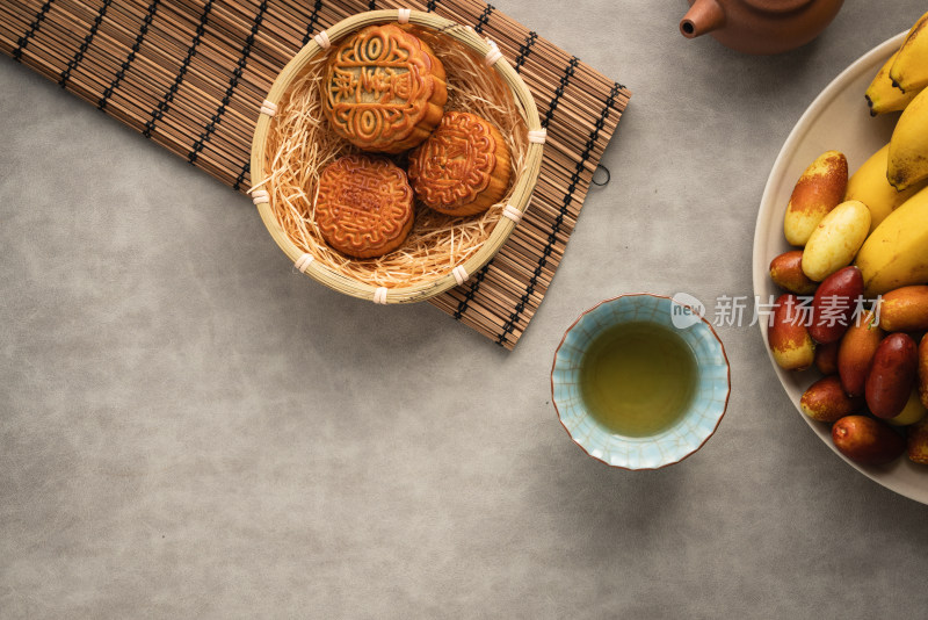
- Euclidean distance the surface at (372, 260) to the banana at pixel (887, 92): 279 mm
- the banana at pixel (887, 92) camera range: 423 mm
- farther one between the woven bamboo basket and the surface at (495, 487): The surface at (495, 487)
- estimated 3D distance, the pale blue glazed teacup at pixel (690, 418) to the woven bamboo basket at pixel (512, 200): 147 mm
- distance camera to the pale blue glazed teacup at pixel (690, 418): 437 mm
